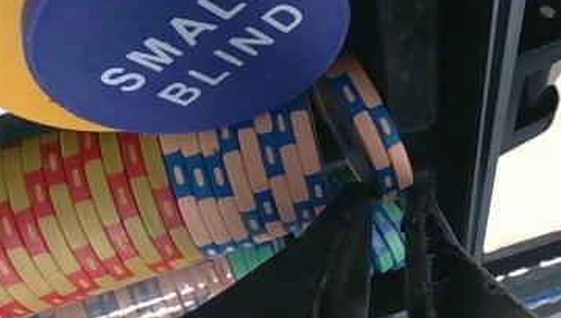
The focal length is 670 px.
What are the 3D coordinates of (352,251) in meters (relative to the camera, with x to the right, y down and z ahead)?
(0.012, 0.015, 0.110)

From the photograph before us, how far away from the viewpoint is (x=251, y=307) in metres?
0.086

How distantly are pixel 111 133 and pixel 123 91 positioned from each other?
2.2 centimetres

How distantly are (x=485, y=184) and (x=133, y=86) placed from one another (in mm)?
69

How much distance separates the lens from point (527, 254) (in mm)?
360

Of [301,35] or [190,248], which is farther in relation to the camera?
[190,248]

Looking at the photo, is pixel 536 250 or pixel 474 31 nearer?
pixel 474 31

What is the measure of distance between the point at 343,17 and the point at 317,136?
0.031m

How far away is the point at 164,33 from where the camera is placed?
101 mm

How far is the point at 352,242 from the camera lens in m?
0.112

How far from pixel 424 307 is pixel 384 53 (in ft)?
0.141

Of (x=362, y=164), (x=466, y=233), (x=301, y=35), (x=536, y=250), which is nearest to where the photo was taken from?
(x=301, y=35)

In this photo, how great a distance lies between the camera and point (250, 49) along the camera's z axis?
108 mm

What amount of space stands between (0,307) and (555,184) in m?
0.223

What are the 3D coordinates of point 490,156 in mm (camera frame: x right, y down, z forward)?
(39, 0, 122)

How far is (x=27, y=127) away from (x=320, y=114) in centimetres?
5.2

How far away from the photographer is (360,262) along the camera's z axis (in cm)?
12.4

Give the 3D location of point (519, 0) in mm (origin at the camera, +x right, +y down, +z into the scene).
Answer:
(32, -21, 84)

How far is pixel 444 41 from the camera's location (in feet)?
0.353

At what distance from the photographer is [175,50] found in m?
0.105

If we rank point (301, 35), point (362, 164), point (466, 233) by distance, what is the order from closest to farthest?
1. point (301, 35)
2. point (362, 164)
3. point (466, 233)

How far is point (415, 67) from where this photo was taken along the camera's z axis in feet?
0.364

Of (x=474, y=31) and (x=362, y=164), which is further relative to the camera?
(x=362, y=164)
